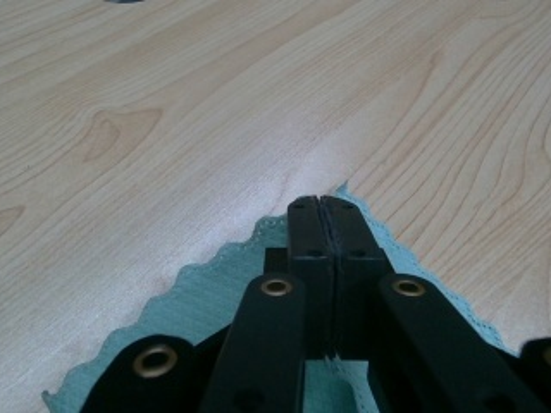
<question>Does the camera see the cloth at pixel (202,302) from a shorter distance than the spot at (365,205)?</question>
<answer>Yes</answer>
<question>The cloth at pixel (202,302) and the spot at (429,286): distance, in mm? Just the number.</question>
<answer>64</answer>
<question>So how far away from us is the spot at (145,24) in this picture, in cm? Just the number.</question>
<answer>18.9</answer>
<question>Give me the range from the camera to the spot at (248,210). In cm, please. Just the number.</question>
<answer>14.7</answer>
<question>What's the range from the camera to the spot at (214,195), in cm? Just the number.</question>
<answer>14.9</answer>
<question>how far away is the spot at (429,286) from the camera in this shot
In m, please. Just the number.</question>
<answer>0.073</answer>
